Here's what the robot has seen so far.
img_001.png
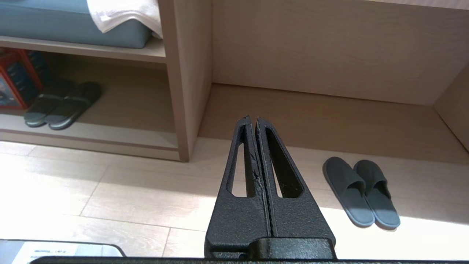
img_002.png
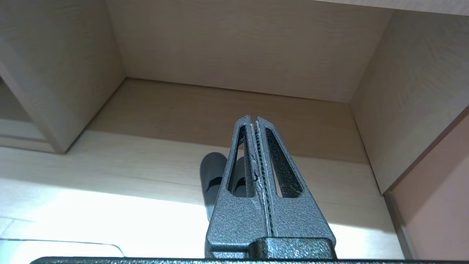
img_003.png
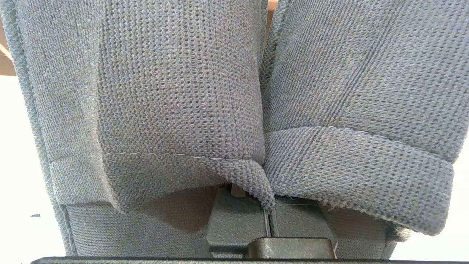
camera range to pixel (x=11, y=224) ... 24.1 inches
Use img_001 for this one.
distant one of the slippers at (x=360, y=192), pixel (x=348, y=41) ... pixel (x=348, y=41)
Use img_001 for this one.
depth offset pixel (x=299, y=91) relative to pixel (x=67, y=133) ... 14.8 inches
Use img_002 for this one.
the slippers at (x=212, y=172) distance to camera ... 31.1 inches
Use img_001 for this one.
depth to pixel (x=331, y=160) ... 35.7 inches
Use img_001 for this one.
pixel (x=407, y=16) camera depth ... 37.2 inches
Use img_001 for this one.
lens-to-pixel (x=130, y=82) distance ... 43.0 inches
